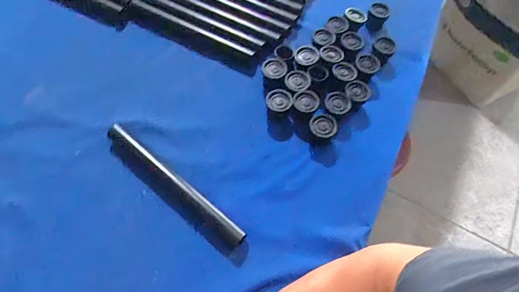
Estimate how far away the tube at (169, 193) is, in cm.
42.7
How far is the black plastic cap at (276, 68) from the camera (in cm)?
50.1
